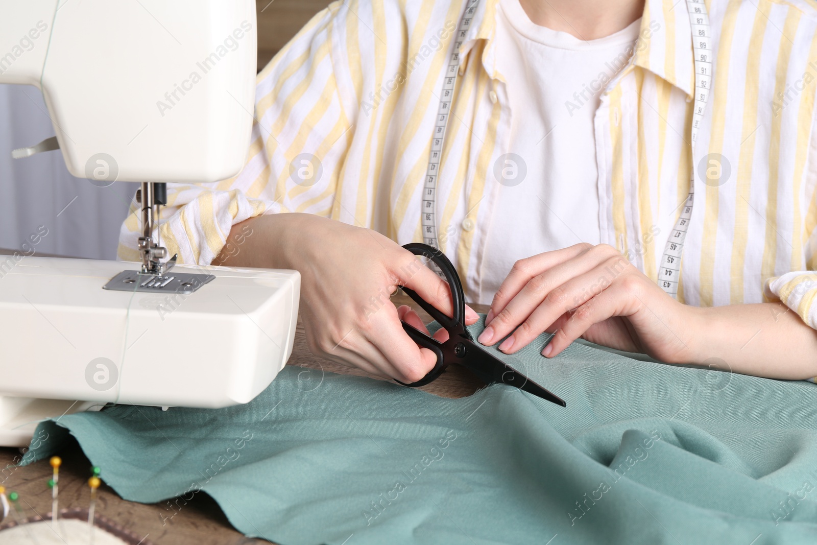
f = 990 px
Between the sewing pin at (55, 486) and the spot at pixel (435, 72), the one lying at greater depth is the spot at pixel (435, 72).
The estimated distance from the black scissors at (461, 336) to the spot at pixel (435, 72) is 0.410 m.
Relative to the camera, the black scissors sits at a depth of 0.776 m.
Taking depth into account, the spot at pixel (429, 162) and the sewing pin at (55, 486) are 0.587 m apart.
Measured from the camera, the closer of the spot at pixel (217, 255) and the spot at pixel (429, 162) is the spot at pixel (217, 255).
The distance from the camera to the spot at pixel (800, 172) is 0.965 m.
